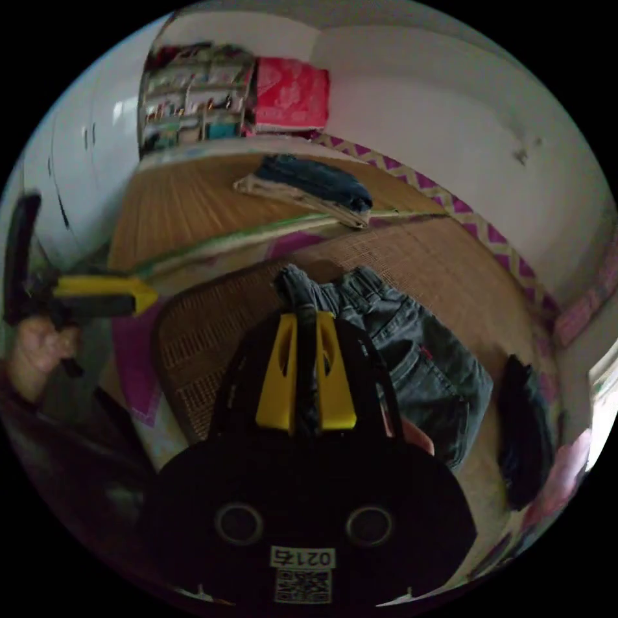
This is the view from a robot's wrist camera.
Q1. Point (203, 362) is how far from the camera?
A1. Its depth is about 23.5 centimetres.

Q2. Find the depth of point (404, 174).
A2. Maybe 144.3 centimetres.

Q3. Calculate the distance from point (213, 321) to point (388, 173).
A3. Just about 212.2 centimetres.

